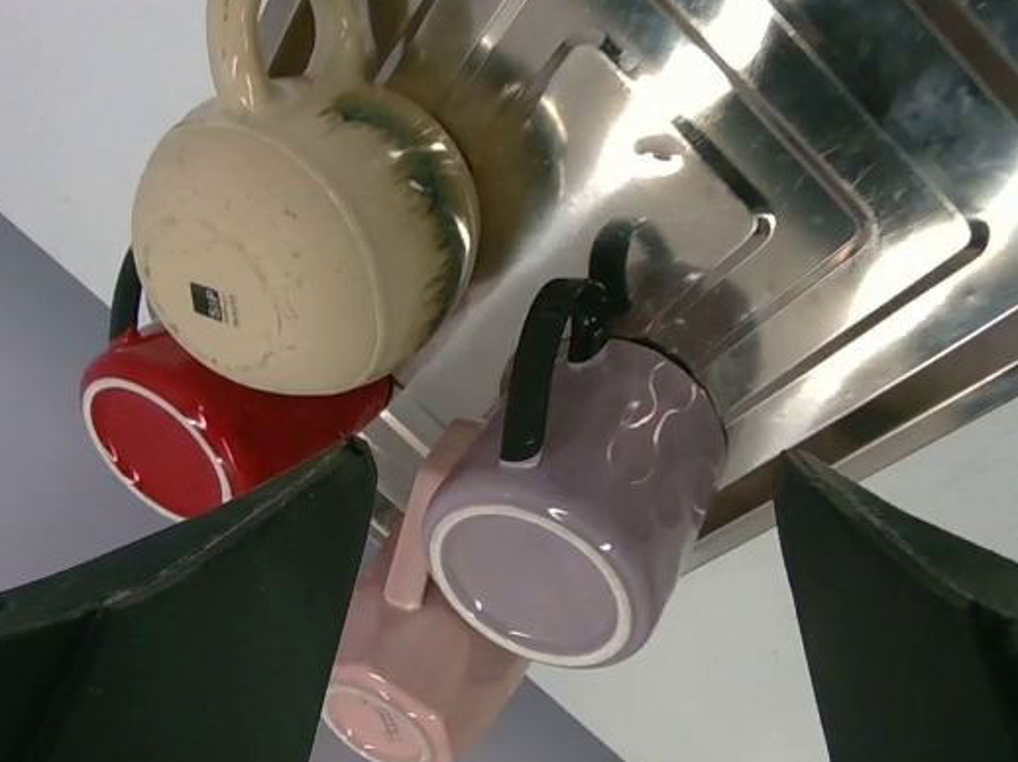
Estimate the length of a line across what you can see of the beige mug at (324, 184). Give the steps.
Physical size ≈ 9.4 cm
Edge pixels: (172, 129), (477, 240)
Size in pixels = sqrt((477 - 172)^2 + (240 - 129)^2) = 325 px
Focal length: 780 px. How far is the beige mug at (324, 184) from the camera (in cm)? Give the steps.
Depth = focal length * physical size / size in pixels = 780 * 9.4 / 325 = 22.6 cm
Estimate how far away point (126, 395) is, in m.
0.270
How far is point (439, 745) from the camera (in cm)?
26.4
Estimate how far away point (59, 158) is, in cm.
34.9
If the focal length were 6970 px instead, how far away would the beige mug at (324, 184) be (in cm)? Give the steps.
Depth = focal length * physical size / size in pixels = 6970 * 9.4 / 325 = 201.6 cm
